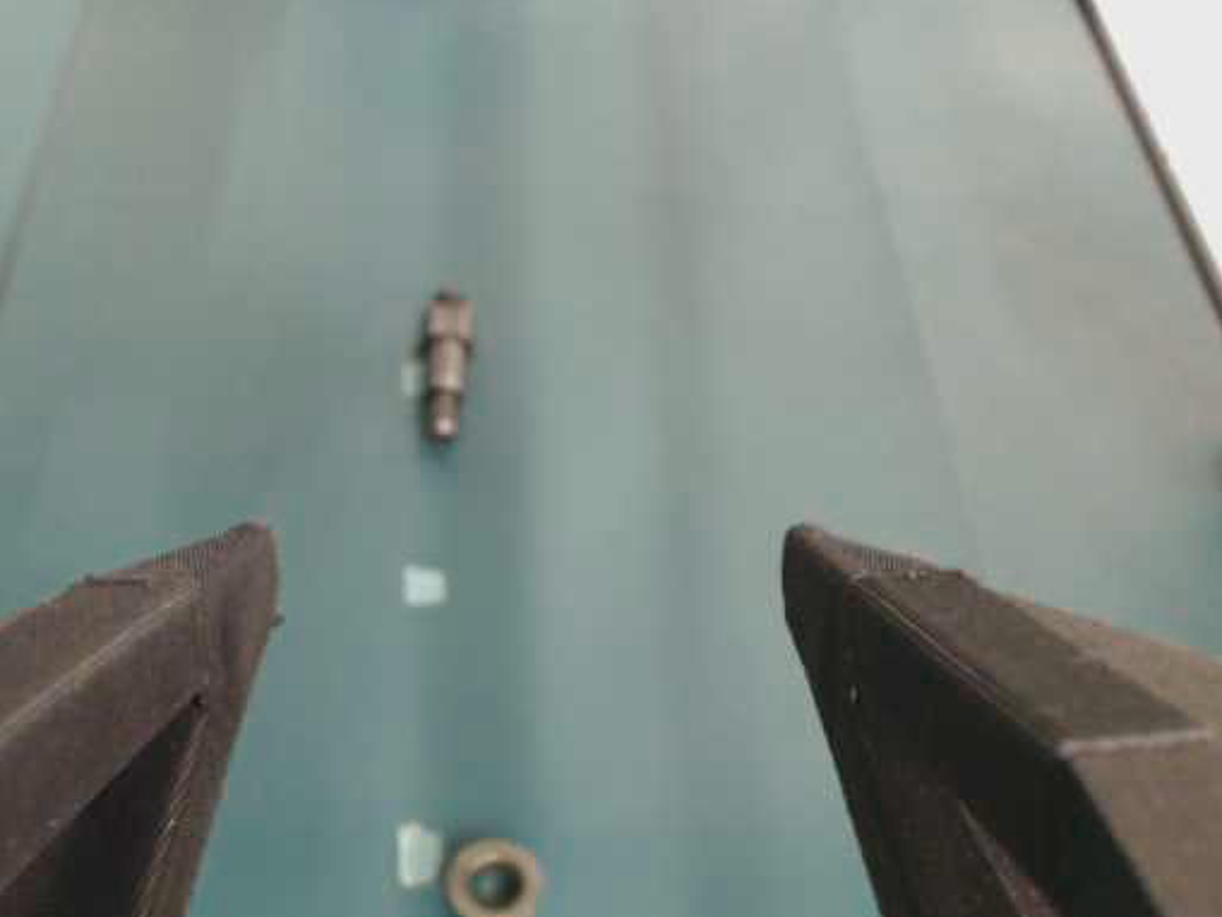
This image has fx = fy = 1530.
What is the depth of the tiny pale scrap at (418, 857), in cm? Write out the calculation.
True span ≈ 1.8 cm
Edge pixels: (418, 822), (418, 889)
Span in the image = 889 - 822 = 67 px
Distance = focal length * true span / span in the image = 1530 * 1.8 / 67 = 41.1 cm
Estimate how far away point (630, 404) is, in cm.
51.3
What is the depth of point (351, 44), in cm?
62.6
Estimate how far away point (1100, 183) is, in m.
0.621
